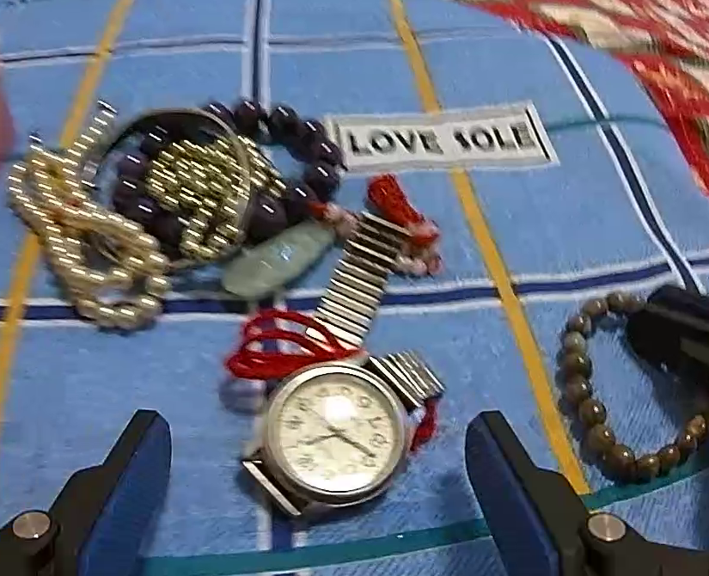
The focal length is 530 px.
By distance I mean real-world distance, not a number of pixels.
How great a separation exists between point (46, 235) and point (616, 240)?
0.678 feet

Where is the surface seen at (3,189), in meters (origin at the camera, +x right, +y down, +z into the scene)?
(-0.134, -0.038, 0.168)

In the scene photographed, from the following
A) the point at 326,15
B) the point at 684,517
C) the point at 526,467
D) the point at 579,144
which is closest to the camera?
the point at 526,467

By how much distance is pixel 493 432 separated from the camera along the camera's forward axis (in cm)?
10.7

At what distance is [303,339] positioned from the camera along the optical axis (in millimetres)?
136

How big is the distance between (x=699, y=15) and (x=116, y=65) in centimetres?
87.1

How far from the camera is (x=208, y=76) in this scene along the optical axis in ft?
0.737

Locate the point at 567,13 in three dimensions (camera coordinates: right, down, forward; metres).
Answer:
(0.187, -0.233, 0.385)

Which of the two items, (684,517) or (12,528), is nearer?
(12,528)

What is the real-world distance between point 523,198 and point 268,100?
11.7 centimetres

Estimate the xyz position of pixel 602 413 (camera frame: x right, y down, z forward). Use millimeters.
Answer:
(72, 36, 140)

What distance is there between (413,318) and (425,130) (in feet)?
0.323

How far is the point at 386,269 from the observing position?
0.548ft

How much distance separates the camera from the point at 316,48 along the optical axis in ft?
0.810

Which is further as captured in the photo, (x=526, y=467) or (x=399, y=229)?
(x=399, y=229)

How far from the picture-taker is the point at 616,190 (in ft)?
0.672

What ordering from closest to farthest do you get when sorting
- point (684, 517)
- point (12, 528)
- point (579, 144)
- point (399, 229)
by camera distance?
point (12, 528) → point (684, 517) → point (399, 229) → point (579, 144)

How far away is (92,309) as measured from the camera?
0.140m

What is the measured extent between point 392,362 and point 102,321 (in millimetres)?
83

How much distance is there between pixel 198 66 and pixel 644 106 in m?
0.224

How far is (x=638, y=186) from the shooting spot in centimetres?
20.5

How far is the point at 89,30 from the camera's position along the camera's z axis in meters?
0.236

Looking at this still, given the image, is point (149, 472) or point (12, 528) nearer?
point (12, 528)
